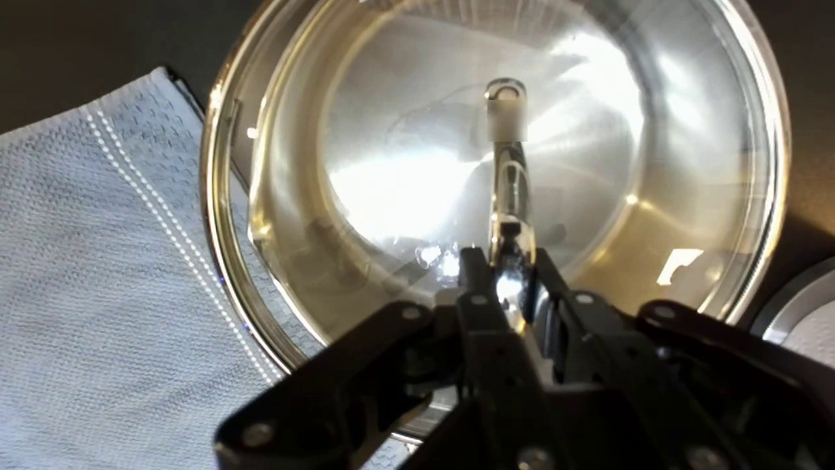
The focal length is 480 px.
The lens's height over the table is thirty-three centimetres.
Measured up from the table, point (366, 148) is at two centimetres.
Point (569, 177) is three centimetres above the table.
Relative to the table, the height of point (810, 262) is zero centimetres.
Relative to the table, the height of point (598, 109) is three centimetres.
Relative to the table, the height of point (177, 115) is zero centimetres.
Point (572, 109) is three centimetres above the table.
